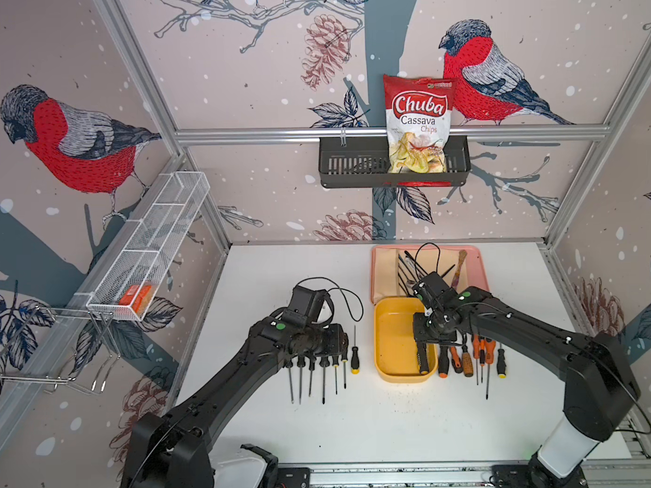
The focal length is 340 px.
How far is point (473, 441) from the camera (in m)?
0.823
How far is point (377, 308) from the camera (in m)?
0.981
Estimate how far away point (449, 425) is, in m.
0.831
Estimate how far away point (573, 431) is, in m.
0.503
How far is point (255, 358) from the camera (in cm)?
52.6
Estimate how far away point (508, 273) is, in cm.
114.3
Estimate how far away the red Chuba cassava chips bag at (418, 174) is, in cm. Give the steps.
Real size ≈ 14.3 cm
Endpoints: (390, 173), (445, 174)
Size in the image = √((445 − 390)² + (174 − 173)²) = 55 px
Distance = focal length × real size ÷ size in the image = 340 × 14.3 ÷ 55 = 88.4 cm
